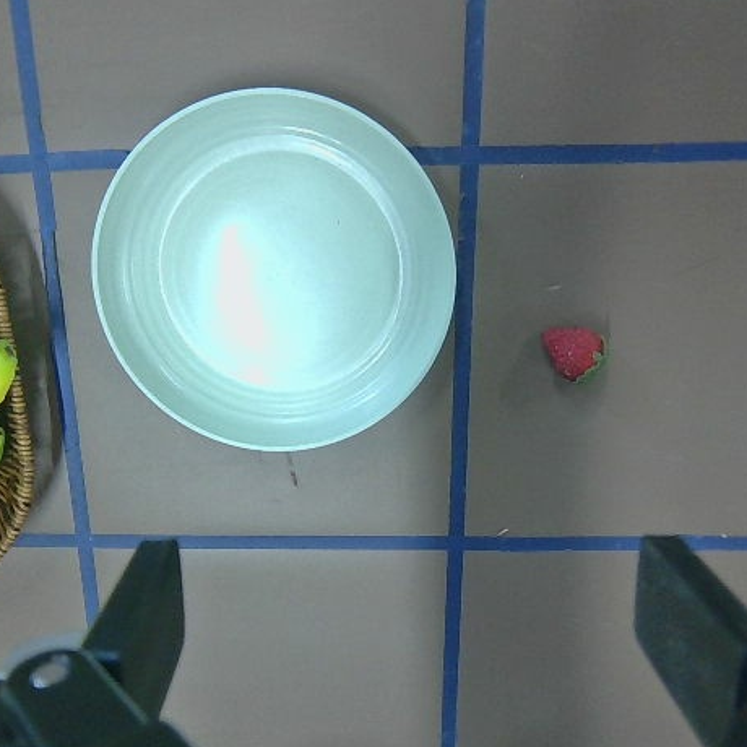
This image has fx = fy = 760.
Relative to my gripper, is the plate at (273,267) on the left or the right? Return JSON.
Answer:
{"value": "left"}
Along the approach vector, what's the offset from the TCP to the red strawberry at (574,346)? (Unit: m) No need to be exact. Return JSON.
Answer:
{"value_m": 0.27}
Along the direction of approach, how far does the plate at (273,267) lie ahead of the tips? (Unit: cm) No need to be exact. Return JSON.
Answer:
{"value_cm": 28}
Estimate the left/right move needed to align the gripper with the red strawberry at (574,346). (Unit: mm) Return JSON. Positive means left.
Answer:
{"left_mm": -104}
